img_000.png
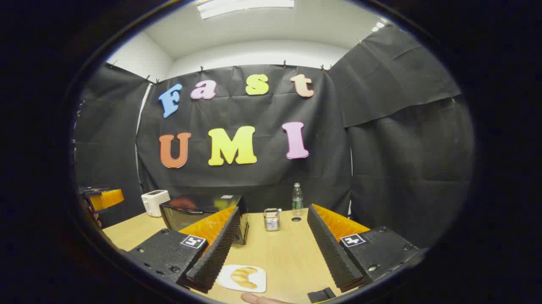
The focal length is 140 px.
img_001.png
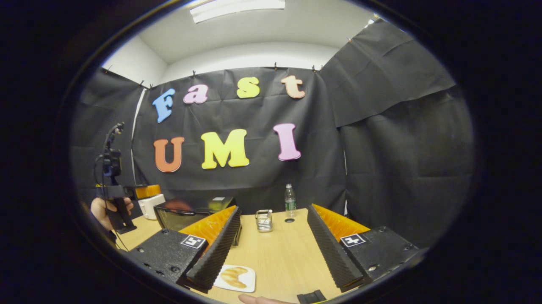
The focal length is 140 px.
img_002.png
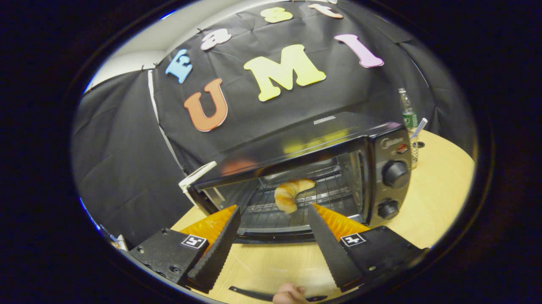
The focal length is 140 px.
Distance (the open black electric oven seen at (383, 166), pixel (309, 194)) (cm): 23.4
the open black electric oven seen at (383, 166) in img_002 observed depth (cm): 11.4
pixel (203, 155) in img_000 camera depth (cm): 89.6
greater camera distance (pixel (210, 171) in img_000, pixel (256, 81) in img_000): pixel (256, 81) in img_000
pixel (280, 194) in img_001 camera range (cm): 91.2
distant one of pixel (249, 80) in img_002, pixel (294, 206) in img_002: pixel (249, 80) in img_002
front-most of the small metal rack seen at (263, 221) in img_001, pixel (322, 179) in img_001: small metal rack seen at (263, 221) in img_001
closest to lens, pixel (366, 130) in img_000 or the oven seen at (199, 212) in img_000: oven seen at (199, 212) in img_000
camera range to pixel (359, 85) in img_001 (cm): 68.0
